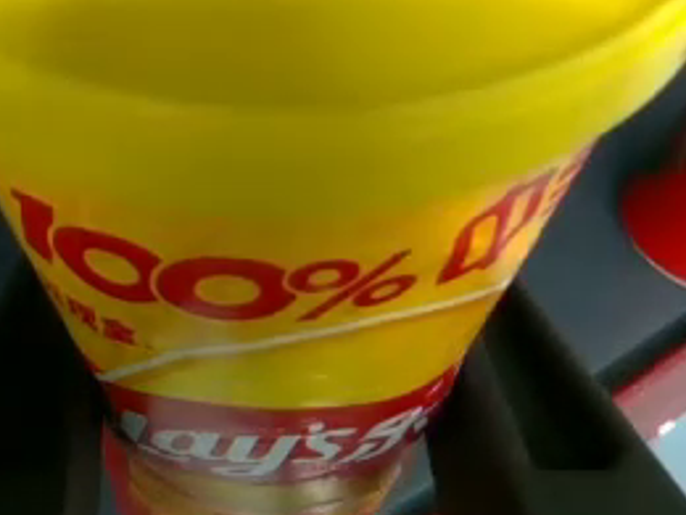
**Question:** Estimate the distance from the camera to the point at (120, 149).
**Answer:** 4.8 cm

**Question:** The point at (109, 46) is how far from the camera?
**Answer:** 4.7 cm

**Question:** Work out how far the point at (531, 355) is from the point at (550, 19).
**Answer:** 5.2 cm

